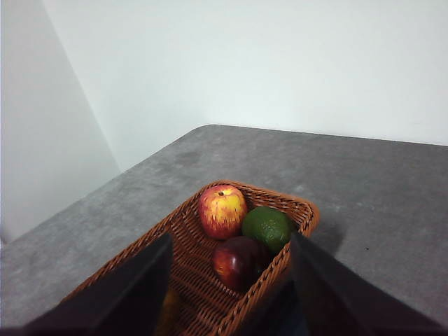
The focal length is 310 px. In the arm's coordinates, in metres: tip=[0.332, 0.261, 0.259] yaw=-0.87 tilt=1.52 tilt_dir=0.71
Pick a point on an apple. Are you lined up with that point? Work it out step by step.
Apple: pixel (222, 211)
Spot straight below the gripper: below the image
Offset right in the image ≈ -0.047 m
Offset up in the image ≈ 0.259 m
Image right, in the arm's axes = (cos(yaw), sin(yaw)) = (cos(-0.87), sin(-0.87)) = (0.645, -0.764)
Image up, in the arm's axes = (-sin(yaw), cos(yaw)) = (0.764, 0.645)
Move = offset right * image right + offset up * image up = -0.047 * (0.645, -0.764) + 0.259 * (0.764, 0.645) = (0.168, 0.203) m
Target = tip + move = (0.332, 0.261) + (0.168, 0.203) = (0.500, 0.464) m
Length of the move = sqrt(0.168^2 + 0.203^2) = 0.264 m
Lined up (within 0.02 m)? 0.264 >= 0.02, so no
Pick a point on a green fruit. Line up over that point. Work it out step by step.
Green fruit: pixel (267, 227)
Spot straight below the gripper: below the image
Offset right in the image ≈ 0.006 m
Offset up in the image ≈ 0.217 m
Image right, in the arm's axes = (cos(yaw), sin(yaw)) = (cos(-0.87), sin(-0.87)) = (0.645, -0.764)
Image up, in the arm's axes = (-sin(yaw), cos(yaw)) = (0.764, 0.645)
Move = offset right * image right + offset up * image up = 0.006 * (0.645, -0.764) + 0.217 * (0.764, 0.645) = (0.170, 0.135) m
Target = tip + move = (0.332, 0.261) + (0.170, 0.135) = (0.502, 0.396) m
Length of the move = sqrt(0.170^2 + 0.135^2) = 0.217 m
Already lined up (within 0.02 m)? 0.217 >= 0.02, so no
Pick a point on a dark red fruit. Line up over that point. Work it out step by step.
Dark red fruit: pixel (238, 261)
Spot straight below the gripper: below the image
Offset right in the image ≈ -0.031 m
Offset up in the image ≈ 0.169 m
Image right, in the arm's axes = (cos(yaw), sin(yaw)) = (cos(-0.87), sin(-0.87)) = (0.645, -0.764)
Image up, in the arm's axes = (-sin(yaw), cos(yaw)) = (0.764, 0.645)
Move = offset right * image right + offset up * image up = -0.031 * (0.645, -0.764) + 0.169 * (0.764, 0.645) = (0.109, 0.133) m
Target = tip + move = (0.332, 0.261) + (0.109, 0.133) = (0.441, 0.394) m
Length of the move = sqrt(0.109^2 + 0.133^2) = 0.172 m
Already lined up (within 0.02 m)? 0.172 >= 0.02, so no
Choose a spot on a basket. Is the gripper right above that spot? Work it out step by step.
Basket: pixel (294, 211)
Spot straight below the gripper: below the image
Offset right in the image ≈ 0.044 m
Offset up in the image ≈ 0.247 m
Image right, in the arm's axes = (cos(yaw), sin(yaw)) = (cos(-0.87), sin(-0.87)) = (0.645, -0.764)
Image up, in the arm's axes = (-sin(yaw), cos(yaw)) = (0.764, 0.645)
Move = offset right * image right + offset up * image up = 0.044 * (0.645, -0.764) + 0.247 * (0.764, 0.645) = (0.217, 0.126) m
Target = tip + move = (0.332, 0.261) + (0.217, 0.126) = (0.549, 0.387) m
Length of the move = sqrt(0.217^2 + 0.126^2) = 0.251 m
Lined up (within 0.02 m)? 0.251 >= 0.02, so no
